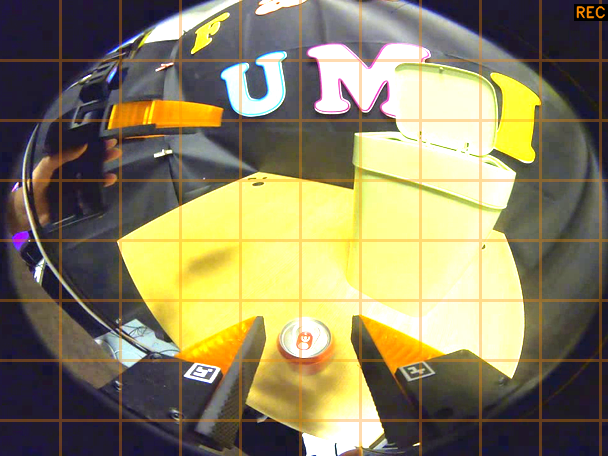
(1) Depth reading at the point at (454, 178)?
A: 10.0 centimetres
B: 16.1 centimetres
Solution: B
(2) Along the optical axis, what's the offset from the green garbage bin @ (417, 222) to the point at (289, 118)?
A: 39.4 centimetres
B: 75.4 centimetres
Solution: A
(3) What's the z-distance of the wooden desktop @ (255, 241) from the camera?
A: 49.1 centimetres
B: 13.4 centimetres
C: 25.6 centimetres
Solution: A
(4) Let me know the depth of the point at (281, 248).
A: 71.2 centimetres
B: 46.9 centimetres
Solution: B
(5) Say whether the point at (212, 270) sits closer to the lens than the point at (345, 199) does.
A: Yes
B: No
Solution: A
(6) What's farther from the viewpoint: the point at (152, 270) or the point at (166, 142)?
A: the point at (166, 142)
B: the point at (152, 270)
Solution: A
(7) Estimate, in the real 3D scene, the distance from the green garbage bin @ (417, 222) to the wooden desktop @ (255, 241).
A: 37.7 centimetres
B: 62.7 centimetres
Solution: A
